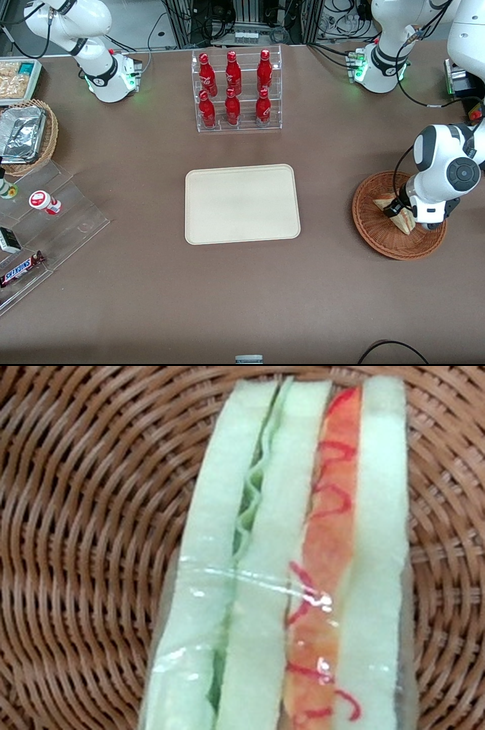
Straight-line distance, the sandwich at (x=282, y=711) to the spot at (x=330, y=669): 1.3 cm.
From the spot at (x=158, y=592) to the spot at (x=1, y=498) it is 6.0 cm.
distance from the spot at (x=385, y=486) to the spot at (x=321, y=595) is roughly 3.1 cm
In camera coordinates, the spot at (x=374, y=713) has a depth of 11.8 cm.
The distance between the lens and the sandwich at (x=282, y=711) is 11.9 cm.
